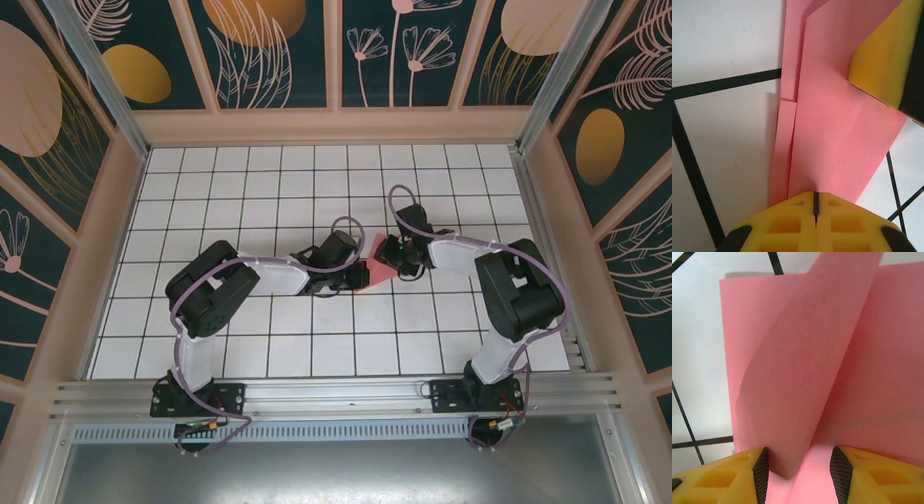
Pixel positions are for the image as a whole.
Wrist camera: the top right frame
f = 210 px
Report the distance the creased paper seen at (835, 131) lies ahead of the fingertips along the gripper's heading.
1.7 cm
